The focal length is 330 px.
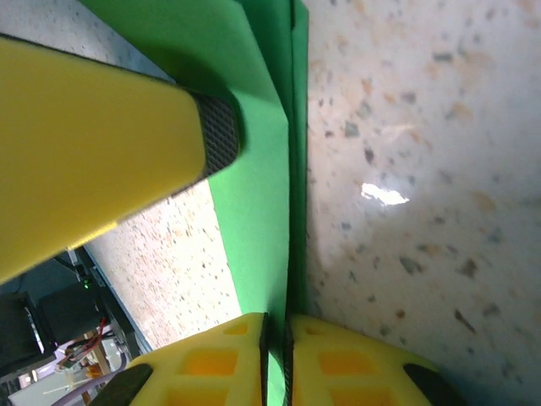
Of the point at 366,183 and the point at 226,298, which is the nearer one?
the point at 366,183

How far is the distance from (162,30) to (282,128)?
3.7 cm

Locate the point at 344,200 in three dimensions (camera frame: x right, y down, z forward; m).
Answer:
(0.015, -0.001, 0.067)

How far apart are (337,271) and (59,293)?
0.428 m

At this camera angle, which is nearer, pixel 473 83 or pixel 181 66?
pixel 473 83

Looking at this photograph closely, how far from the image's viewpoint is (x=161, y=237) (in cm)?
16.8

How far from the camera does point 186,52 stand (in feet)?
0.248

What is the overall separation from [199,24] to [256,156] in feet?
0.098

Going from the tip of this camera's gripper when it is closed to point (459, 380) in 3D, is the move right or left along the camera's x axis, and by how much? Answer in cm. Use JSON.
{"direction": "right", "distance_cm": 3.3}

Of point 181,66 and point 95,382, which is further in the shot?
point 95,382

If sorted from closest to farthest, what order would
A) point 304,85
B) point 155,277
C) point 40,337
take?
point 304,85
point 155,277
point 40,337

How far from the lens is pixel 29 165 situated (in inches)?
1.62

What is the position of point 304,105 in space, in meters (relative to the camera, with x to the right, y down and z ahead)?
(0.007, -0.020, 0.066)

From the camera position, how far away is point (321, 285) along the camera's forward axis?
3.20 inches

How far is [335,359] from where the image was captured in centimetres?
6.9

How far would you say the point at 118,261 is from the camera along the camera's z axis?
0.932 feet

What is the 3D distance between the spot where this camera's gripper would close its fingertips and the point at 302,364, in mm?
31

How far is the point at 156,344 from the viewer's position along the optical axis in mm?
279

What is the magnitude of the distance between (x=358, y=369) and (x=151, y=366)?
1.62 inches

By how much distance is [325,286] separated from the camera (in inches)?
3.15

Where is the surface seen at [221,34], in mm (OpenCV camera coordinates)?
(-10, -34, 64)

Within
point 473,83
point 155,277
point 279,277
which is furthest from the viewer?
point 155,277

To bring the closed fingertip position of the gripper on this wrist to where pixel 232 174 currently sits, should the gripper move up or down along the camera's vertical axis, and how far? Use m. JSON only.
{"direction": "up", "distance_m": 0.043}

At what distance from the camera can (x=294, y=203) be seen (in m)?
0.077

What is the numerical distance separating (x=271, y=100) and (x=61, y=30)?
18.9 centimetres

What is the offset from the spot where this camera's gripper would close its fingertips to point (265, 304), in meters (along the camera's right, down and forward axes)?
(-0.003, -0.007, 0.001)

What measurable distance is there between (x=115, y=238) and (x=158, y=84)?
243 mm
